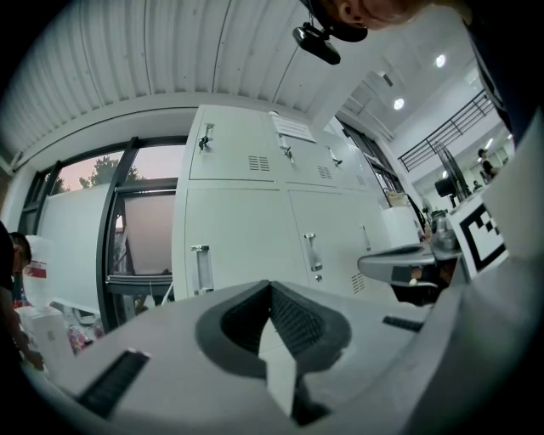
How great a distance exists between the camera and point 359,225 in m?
0.472

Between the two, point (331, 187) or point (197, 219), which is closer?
point (197, 219)

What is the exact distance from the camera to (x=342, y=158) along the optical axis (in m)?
0.627

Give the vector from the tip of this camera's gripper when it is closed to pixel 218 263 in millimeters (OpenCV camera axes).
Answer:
(-125, 48, 150)

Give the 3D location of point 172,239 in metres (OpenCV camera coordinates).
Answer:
(-0.218, 0.048, 0.242)

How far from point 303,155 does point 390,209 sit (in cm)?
57.0

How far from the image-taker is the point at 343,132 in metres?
2.039

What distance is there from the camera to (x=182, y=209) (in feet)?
0.890

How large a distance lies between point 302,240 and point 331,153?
0.526 metres

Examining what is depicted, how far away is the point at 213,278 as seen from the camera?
0.807 ft

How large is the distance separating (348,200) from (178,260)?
2.003ft

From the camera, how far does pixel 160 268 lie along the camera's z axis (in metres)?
0.860

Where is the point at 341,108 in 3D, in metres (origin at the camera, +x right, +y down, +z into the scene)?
(2.220, -3.492, 3.047)

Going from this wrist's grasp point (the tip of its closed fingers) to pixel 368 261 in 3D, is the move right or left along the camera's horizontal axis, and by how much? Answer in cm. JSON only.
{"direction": "right", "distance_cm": 11.5}

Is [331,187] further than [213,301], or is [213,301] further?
[331,187]

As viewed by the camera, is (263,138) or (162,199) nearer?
(263,138)

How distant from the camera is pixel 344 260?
0.381 metres

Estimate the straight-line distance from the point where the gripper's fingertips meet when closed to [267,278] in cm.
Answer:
19.6

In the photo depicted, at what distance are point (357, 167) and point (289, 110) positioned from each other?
1.324 meters

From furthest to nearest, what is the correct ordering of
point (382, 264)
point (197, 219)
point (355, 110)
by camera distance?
1. point (355, 110)
2. point (197, 219)
3. point (382, 264)

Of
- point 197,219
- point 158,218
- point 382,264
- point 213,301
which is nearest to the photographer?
point 213,301

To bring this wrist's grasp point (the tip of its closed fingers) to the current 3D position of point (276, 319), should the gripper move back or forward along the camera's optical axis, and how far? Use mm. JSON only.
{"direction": "back", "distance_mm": 23}

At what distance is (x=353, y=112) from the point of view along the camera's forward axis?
10.555 feet

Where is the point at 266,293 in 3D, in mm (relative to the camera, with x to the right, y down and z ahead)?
(-4, 62, 95)

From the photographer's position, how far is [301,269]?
320 millimetres

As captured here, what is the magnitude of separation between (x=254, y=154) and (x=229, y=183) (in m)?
0.151

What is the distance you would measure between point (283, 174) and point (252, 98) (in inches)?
59.66
